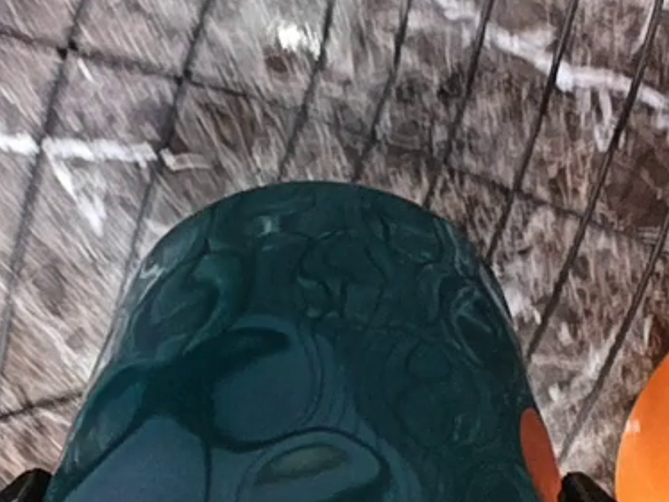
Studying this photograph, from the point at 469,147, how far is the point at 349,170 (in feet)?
0.15

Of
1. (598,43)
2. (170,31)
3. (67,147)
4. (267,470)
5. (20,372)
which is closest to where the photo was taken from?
(267,470)

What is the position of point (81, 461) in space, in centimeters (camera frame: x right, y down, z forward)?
(-3.2, 2.7, 7.0)

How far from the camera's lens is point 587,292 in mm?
209

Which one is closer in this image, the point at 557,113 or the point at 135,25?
the point at 557,113

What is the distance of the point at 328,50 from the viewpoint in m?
0.23

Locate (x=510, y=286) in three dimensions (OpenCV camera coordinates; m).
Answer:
(0.064, 0.014, 0.218)

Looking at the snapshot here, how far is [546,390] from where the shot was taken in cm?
21.7

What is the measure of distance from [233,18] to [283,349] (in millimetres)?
208

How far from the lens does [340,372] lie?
74 millimetres

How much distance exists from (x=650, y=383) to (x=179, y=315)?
0.518ft

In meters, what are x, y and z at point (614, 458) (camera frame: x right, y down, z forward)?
(0.106, 0.080, 0.209)

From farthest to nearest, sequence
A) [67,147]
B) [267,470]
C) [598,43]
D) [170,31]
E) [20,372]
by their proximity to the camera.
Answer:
[20,372]
[67,147]
[170,31]
[598,43]
[267,470]

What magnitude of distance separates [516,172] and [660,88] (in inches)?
2.45

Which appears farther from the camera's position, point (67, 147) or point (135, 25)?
point (67, 147)

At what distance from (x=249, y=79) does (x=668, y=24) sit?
16.7 centimetres

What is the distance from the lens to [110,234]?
279mm

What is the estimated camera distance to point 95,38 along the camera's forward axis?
0.27 meters

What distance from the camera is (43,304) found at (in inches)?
11.81

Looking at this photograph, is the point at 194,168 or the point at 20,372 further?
the point at 20,372

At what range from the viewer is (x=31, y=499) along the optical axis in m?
0.08

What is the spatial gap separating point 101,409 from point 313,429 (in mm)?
30

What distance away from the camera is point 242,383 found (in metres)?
0.07
